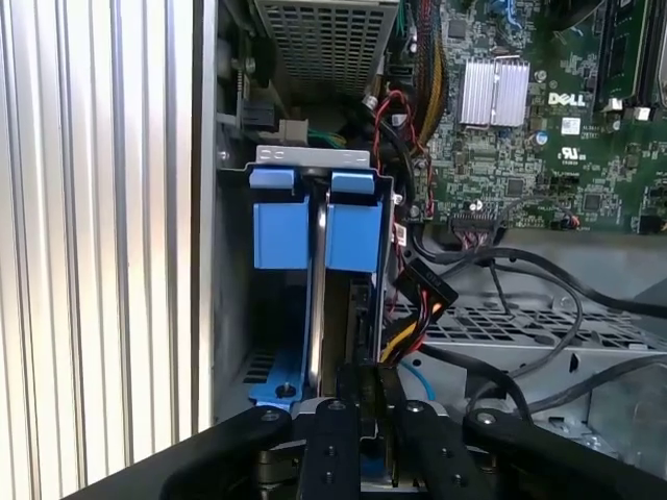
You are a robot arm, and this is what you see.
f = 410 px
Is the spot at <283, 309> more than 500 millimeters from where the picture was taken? No.
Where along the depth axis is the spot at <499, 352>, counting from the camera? 231 millimeters.
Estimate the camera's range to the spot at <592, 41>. 284 millimeters.
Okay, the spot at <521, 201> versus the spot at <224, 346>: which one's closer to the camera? The spot at <224, 346>.
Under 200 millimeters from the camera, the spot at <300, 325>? No.
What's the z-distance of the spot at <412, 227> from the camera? 301 millimeters.
